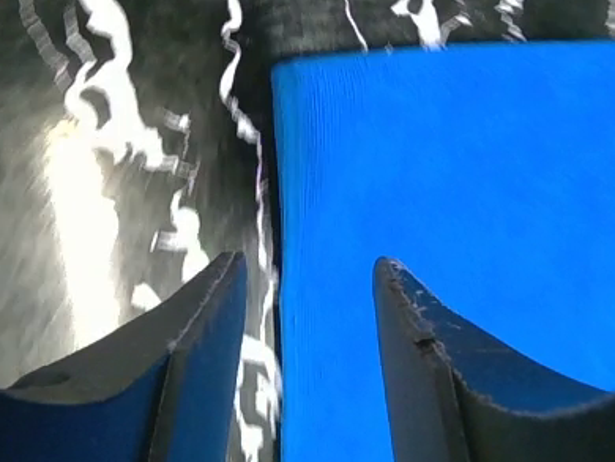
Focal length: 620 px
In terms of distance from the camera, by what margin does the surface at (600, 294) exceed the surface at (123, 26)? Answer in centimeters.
about 5.1 cm
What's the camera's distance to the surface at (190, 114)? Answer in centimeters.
about 19.5 cm
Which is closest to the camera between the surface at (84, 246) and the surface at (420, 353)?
the surface at (420, 353)
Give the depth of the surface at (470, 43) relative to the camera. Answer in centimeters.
about 20.0 cm
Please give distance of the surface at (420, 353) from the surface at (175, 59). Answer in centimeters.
about 13.5 cm
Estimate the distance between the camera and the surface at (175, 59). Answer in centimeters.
about 18.9 cm
